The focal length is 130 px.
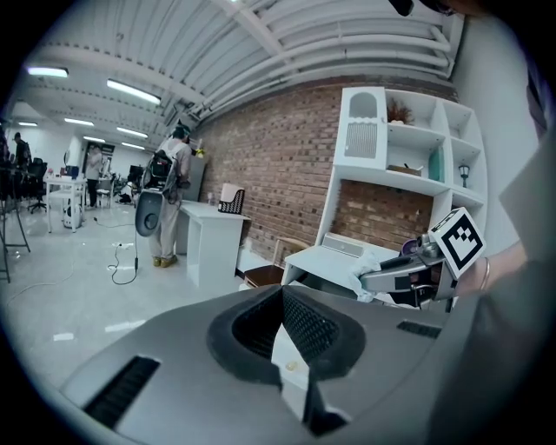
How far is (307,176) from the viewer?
1150mm

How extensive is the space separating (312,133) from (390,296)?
1369mm

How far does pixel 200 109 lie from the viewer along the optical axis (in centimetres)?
182.4

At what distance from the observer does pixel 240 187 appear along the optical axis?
1479 mm

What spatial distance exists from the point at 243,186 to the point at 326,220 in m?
1.137

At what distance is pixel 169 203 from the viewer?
3.631 feet

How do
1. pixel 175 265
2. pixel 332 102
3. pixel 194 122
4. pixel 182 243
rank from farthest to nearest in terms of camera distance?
pixel 194 122
pixel 182 243
pixel 175 265
pixel 332 102

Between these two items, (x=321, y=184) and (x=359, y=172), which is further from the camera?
(x=321, y=184)

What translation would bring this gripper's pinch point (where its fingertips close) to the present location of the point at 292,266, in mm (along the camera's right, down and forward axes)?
(43, 139, 418)

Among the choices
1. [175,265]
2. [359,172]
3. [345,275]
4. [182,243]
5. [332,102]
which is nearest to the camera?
[345,275]

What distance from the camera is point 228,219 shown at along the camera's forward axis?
1.211 metres

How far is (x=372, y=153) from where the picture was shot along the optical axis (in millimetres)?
603

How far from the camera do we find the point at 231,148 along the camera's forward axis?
5.769 ft

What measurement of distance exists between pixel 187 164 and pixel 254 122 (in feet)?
3.529

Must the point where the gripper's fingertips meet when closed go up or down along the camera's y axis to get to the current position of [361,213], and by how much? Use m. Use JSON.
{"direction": "up", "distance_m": 0.106}

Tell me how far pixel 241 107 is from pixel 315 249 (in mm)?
2455

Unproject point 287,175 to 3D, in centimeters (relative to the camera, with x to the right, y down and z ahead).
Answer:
(7.0, -44.9, 125.9)

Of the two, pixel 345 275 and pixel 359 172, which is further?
pixel 359 172

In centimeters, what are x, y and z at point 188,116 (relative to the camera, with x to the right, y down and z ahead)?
(-204.5, -230.3, 209.9)

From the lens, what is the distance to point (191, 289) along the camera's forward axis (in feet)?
3.379

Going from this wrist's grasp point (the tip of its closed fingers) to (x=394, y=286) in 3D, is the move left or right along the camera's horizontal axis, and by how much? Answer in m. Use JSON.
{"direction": "right", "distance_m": 0.148}

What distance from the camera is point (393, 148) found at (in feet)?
2.340

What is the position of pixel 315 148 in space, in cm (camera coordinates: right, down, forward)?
(33.2, -67.2, 111.0)

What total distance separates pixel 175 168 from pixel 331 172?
1474 mm

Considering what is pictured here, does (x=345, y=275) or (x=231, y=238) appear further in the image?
(x=231, y=238)

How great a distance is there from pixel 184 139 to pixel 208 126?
1631mm

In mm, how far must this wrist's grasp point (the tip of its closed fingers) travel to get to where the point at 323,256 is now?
546
